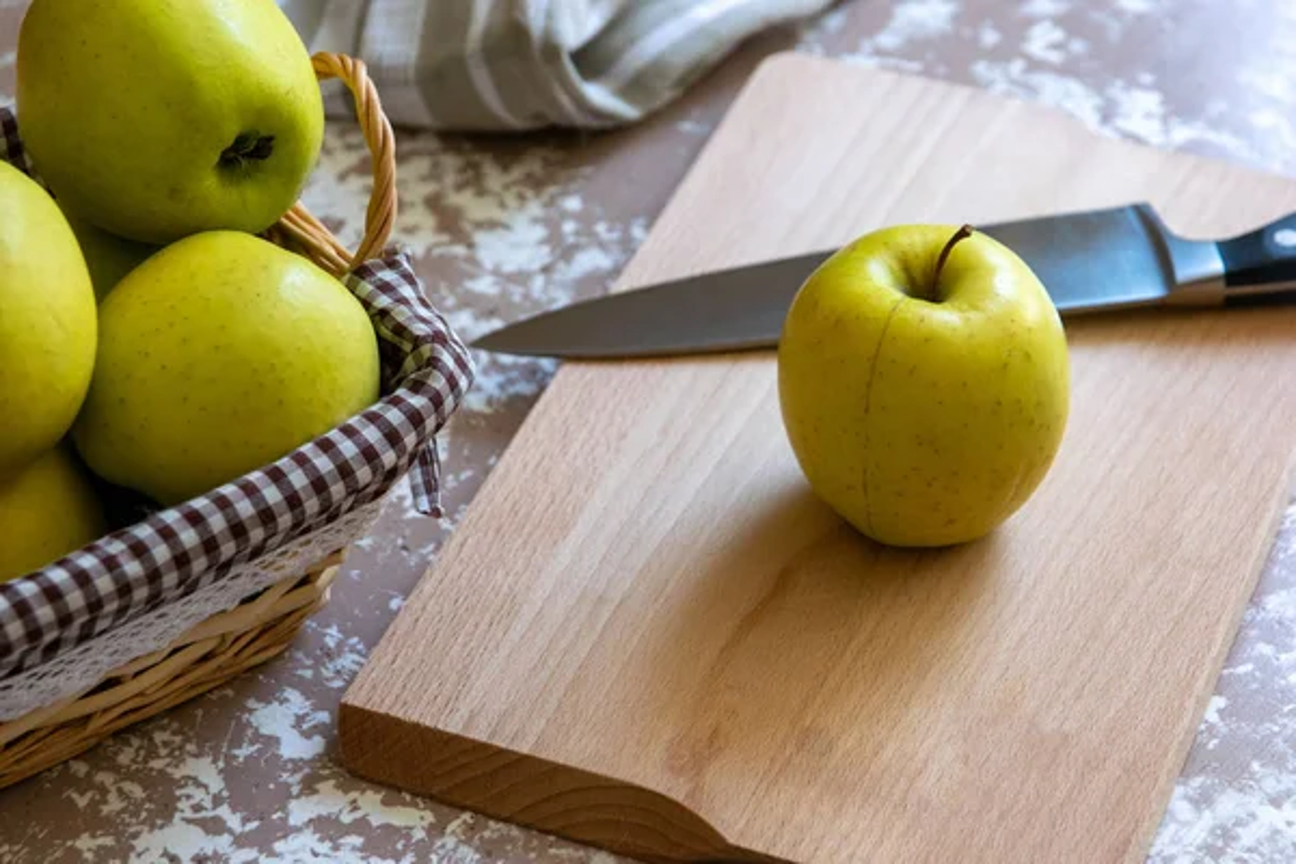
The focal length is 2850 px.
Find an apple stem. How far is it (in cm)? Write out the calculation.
Location: (947, 255)
Edge pixels: (932, 299), (964, 225)
Size in pixels = sqrt((964 - 932)^2 + (299 - 225)^2) = 81 px
Physical size: about 2.0 cm
Depth = focal length * physical size / size in pixels = 2850 * 2.0 / 81 = 70.4 cm
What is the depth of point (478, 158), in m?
0.909
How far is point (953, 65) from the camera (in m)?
0.954
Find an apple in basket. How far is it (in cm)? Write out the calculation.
Location: (221, 366)
Edge pixels: (76, 441), (353, 297)
Size in pixels = sqrt((353 - 76)^2 + (441 - 297)^2) = 312 px
Physical size: about 7.4 cm
Depth = focal length * physical size / size in pixels = 2850 * 7.4 / 312 = 67.6 cm
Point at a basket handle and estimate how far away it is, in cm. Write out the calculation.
Location: (381, 165)
Edge pixels: (338, 275), (363, 63)
Size in pixels = sqrt((363 - 338)^2 + (275 - 63)^2) = 213 px
Physical size: about 5.6 cm
Depth = focal length * physical size / size in pixels = 2850 * 5.6 / 213 = 74.9 cm
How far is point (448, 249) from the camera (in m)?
0.875
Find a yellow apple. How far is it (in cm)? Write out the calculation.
Location: (923, 383)
Edge pixels: (916, 225), (932, 545)
Size in pixels = sqrt((932 - 916)^2 + (545 - 225)^2) = 320 px
Physical size: about 8.1 cm
Depth = focal length * physical size / size in pixels = 2850 * 8.1 / 320 = 72.1 cm
